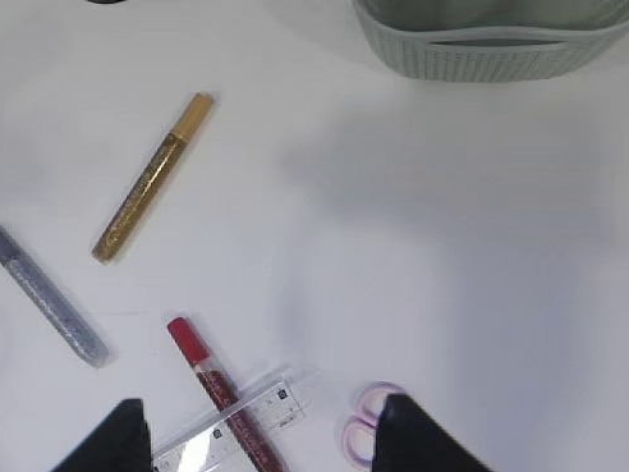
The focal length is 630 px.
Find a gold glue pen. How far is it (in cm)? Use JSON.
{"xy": [136, 205], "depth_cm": 41.9}
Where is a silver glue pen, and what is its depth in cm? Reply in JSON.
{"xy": [19, 265], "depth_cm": 43.4}
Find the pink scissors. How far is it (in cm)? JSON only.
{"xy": [371, 399], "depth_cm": 38.4}
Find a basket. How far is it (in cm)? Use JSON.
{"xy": [485, 41], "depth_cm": 30.5}
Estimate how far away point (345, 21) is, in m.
0.41
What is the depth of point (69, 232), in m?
0.44
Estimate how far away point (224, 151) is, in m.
0.42
